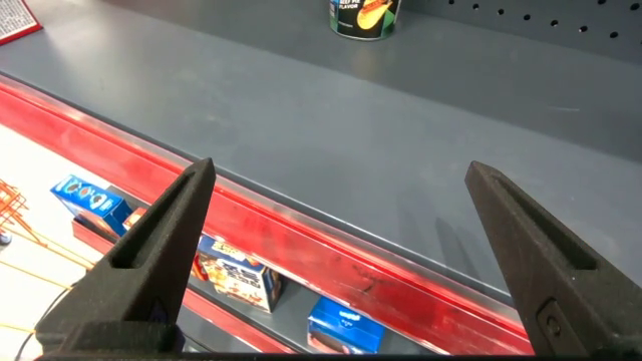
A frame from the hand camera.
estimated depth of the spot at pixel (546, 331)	8.0 centimeters
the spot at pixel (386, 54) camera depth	32.4 centimeters
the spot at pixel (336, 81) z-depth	29.8 centimeters
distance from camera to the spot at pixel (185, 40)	33.9 centimeters
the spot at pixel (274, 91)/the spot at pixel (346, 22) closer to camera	the spot at pixel (274, 91)
